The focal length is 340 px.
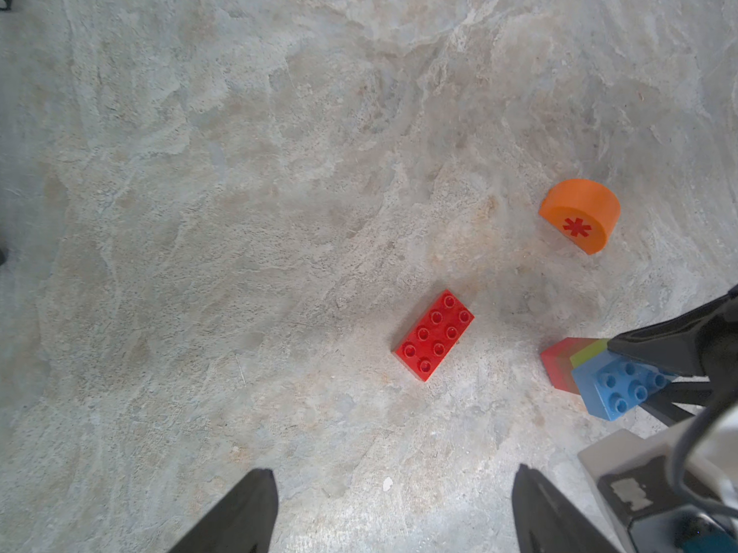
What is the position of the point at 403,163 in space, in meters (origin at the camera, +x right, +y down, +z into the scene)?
(0.031, -0.091, 0.291)

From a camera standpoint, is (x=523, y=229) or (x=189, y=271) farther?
(x=523, y=229)

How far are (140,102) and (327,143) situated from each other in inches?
5.50

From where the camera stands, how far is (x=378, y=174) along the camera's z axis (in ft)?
0.94

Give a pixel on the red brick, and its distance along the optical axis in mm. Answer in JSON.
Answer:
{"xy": [436, 334], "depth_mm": 248}

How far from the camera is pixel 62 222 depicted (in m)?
0.25

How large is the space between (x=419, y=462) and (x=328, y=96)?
0.946ft

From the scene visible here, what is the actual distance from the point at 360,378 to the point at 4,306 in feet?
0.78

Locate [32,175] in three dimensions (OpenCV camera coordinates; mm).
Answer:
(-232, -66, 257)

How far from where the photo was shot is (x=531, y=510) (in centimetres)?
7.4

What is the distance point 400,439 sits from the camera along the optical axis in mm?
249

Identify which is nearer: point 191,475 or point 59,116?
point 191,475

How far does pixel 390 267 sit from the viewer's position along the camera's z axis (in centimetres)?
27.3

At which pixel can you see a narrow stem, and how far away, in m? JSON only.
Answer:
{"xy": [571, 361], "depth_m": 0.228}

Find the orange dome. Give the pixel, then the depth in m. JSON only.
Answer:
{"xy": [578, 214], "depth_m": 0.271}

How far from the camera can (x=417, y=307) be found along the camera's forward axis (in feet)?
0.88

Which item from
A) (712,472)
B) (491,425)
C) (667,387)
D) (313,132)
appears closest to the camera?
(712,472)

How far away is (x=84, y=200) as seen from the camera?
0.845 ft

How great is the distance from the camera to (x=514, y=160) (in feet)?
0.99

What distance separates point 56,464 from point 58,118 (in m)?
0.22
